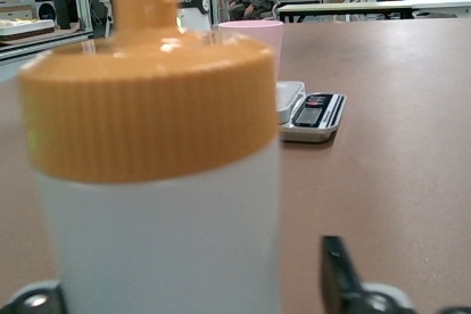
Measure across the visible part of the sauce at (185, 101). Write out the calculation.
Real size: about 5.3 cm
Edges: (22, 109), (275, 98)
Apparent size = sqrt((275 - 22)^2 + (109 - 98)^2) = 253 px
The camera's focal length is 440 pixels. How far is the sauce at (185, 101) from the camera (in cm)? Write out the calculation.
Distance from the camera = focal length * real size / apparent size = 440 * 5.3 / 253 = 9.2 cm
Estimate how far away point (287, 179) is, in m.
0.387
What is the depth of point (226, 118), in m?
0.086
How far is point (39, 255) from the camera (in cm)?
29.4
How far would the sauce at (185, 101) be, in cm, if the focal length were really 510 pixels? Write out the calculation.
Distance from the camera = focal length * real size / apparent size = 510 * 5.3 / 253 = 10.7 cm
